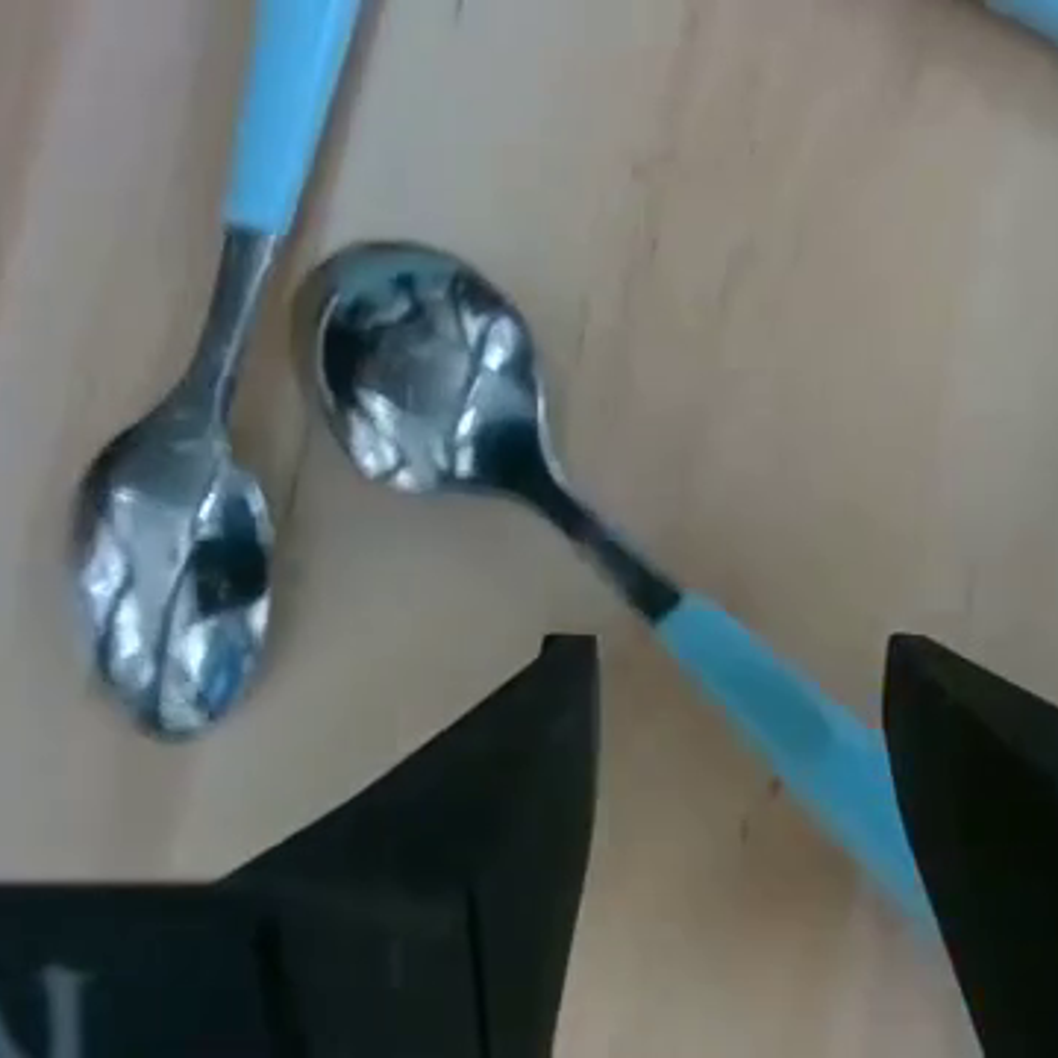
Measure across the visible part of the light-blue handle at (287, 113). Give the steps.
Physical size ≈ 1.1 cm
Edges: (243, 106), (324, 119)
Size in pixels = √((324 - 243)² + (119 - 106)²) = 82 px
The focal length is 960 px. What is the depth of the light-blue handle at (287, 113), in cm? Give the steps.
Distance = focal length · physical size / size in pixels = 960 · 1.1 / 82 = 12.9 cm
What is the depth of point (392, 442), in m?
0.124
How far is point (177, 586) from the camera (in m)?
0.123
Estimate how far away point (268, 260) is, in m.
0.132
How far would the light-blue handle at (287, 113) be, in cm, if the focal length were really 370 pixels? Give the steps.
Distance = focal length · physical size / size in pixels = 370 · 1.1 / 82 = 5.0 cm
